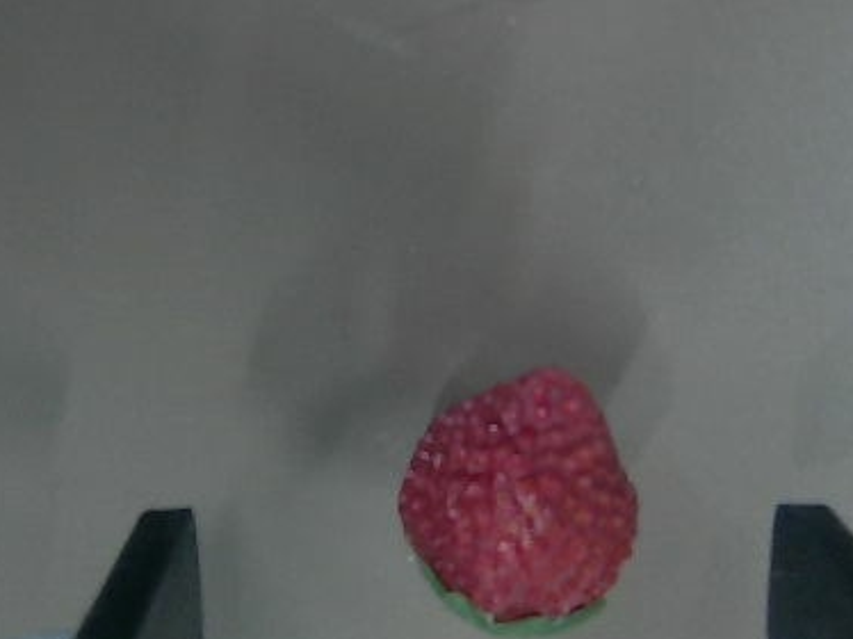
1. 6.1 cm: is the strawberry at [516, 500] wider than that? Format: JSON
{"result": false}
